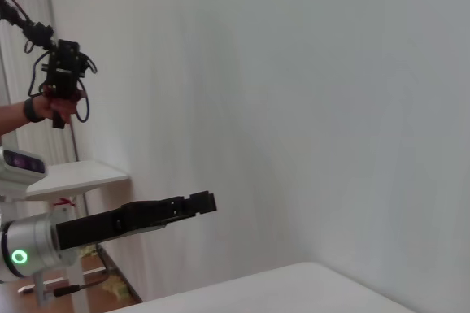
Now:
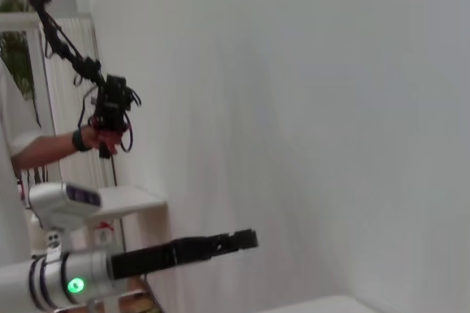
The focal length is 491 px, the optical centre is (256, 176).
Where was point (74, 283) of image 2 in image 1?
[16, 255]
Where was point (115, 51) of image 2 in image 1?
[70, 20]
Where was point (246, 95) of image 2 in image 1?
[207, 62]
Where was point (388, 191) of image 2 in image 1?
[351, 156]
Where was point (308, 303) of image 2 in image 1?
[272, 272]
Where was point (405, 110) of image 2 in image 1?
[367, 71]
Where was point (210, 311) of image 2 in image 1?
[177, 285]
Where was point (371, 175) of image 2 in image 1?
[334, 140]
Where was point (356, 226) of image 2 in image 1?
[320, 193]
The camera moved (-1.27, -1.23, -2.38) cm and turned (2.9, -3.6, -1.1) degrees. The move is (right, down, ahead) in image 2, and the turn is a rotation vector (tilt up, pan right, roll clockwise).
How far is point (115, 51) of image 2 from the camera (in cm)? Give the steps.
Same point in image 1: (70, 20)
Lens distortion: small
Corrected for the turn = (70, 20) rotated by (-2.9, 3.6, 1.1) degrees = (110, 47)
Shift in x = 110 - 115 = -5 px, too small to triangulate
Depth by eye ≈ 253.0 cm
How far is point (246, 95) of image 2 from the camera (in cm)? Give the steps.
Same point in image 1: (207, 62)
Lens distortion: small
Corrected for the turn = (207, 62) rotated by (-2.9, 3.6, 1.1) degrees = (240, 88)
Shift in y = 88 - 95 = -7 px, too small to triangulate
Depth by eye ≈ 116.2 cm
